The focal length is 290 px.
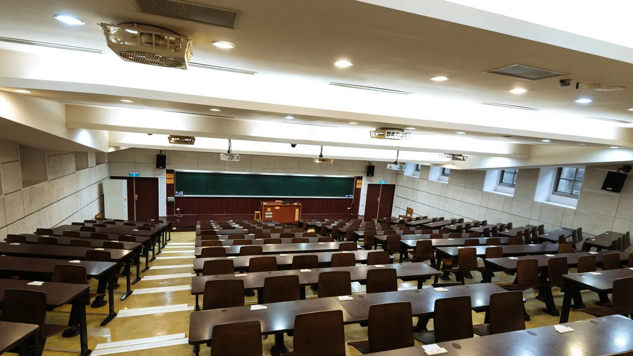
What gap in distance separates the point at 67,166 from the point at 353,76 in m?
10.8

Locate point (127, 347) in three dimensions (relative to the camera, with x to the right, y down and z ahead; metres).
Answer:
(-2.71, 2.44, 4.21)

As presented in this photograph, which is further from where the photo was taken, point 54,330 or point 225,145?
point 225,145

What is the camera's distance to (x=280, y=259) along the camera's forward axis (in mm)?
5711

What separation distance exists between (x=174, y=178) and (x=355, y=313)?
14763 mm

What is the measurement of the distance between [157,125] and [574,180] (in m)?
14.4

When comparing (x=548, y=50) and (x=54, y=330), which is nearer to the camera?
(x=548, y=50)

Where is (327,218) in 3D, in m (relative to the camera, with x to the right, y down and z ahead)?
(0.66, 2.48, 17.88)

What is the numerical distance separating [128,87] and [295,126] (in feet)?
16.4

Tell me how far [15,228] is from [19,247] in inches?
108

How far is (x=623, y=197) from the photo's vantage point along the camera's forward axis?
9.31m

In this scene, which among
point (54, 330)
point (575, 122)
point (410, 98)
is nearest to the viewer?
point (54, 330)

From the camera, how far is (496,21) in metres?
1.96

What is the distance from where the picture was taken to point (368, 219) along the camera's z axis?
18.9 meters

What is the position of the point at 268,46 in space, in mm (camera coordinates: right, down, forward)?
(-471, -1297, 2895)

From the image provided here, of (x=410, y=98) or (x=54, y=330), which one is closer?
(x=54, y=330)

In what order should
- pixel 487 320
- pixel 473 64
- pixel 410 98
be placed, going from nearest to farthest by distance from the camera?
pixel 473 64 < pixel 487 320 < pixel 410 98

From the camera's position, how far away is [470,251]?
20.8 ft

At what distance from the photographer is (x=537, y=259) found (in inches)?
239

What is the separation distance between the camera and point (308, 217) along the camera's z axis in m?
17.8

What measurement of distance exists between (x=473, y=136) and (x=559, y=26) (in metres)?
6.32

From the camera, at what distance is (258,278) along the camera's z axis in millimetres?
4598

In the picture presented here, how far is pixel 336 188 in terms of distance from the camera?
18594mm
